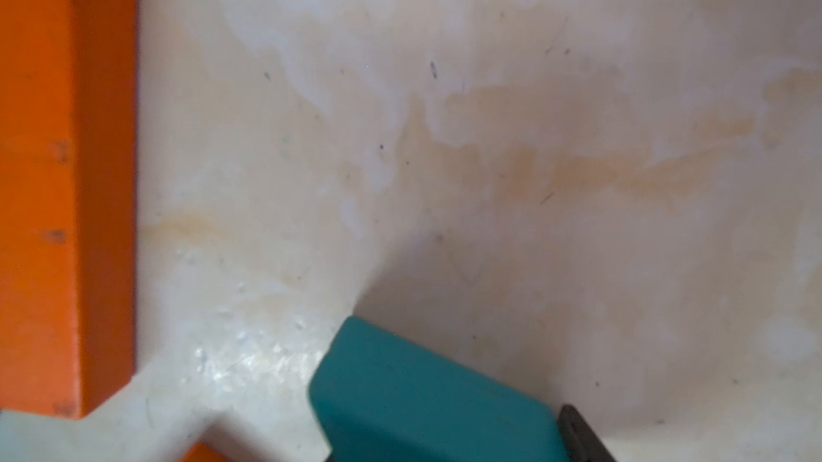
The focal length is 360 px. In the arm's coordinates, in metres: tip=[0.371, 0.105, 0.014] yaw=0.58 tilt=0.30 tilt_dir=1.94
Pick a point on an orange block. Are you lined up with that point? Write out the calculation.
Orange block: at (37, 2)
Spot straight below the gripper: (460, 433)
Gap right in the picture ≈ -0.078 m
Gap up in the picture ≈ 0.091 m
Picture right, in the arm's axes = (cos(yaw), sin(yaw)) = (cos(0.58), sin(0.58)) = (0.836, 0.548)
Picture up, in the arm's axes = (-sin(yaw), cos(yaw)) = (-0.548, 0.836)
Move = gap right × picture right + gap up × picture up = -0.078 × (0.836, 0.548) + 0.091 × (-0.548, 0.836) = (-0.115, 0.033) m
Goal = tip + move = (0.371, 0.105) + (-0.115, 0.033) = (0.256, 0.138) m
Distance to move = √((-0.115)² + 0.033²) = 0.120 m
Lined up (within 0.02 m)? 0.120 ≥ 0.02, so no
